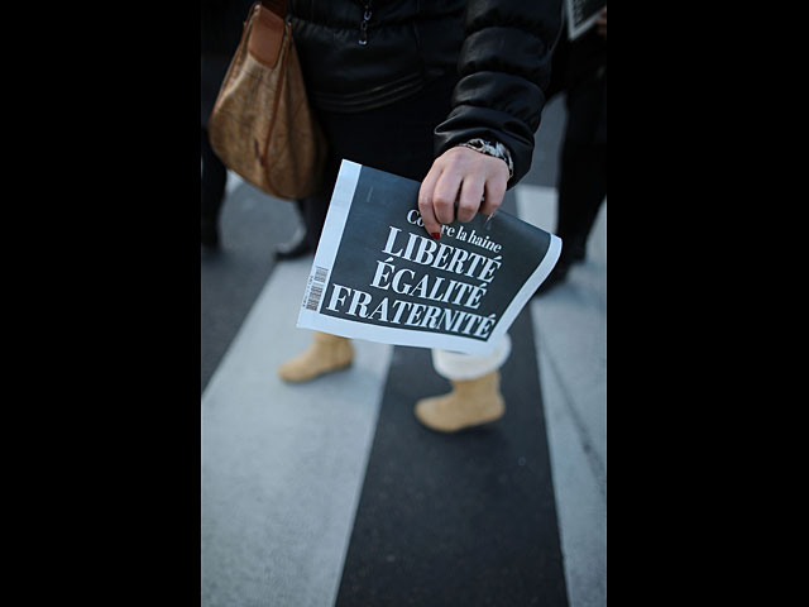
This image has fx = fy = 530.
Q1. Tell me how far it is between the beige suede boot at (x=464, y=405) and the newspaper at (x=419, y=269). Answer in centimeters. Leave out the unit.
A1. 59.8

Q2. Depth reading at the newspaper at (x=419, y=269) in centimeters? Leave out the unit.
A2. 68.0

Q3. Say the depth of the beige suede boot at (x=464, y=405). Answer in centimeters. Leave out the unit.
A3. 119.9

